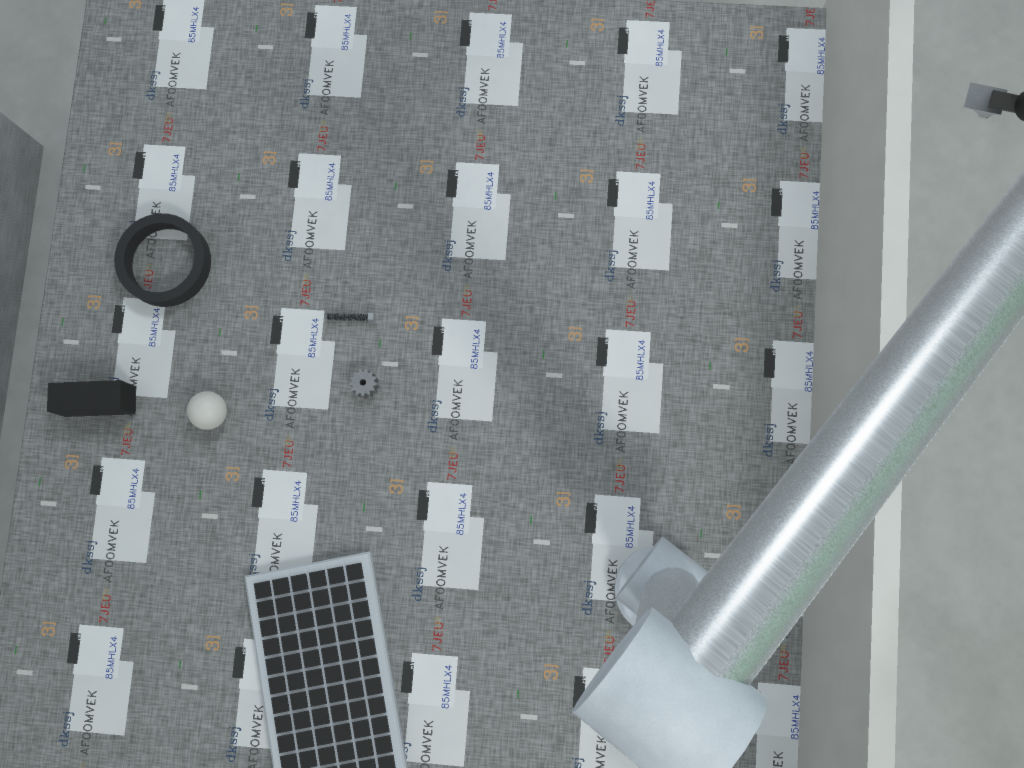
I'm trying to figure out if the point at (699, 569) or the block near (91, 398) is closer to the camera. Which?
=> the point at (699, 569)
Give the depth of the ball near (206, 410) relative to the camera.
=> about 116.3 centimetres
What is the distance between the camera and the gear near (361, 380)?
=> about 118.4 centimetres
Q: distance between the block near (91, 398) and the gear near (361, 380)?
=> about 27.5 centimetres
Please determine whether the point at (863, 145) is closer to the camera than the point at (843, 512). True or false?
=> false
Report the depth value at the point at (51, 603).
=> about 118.0 centimetres
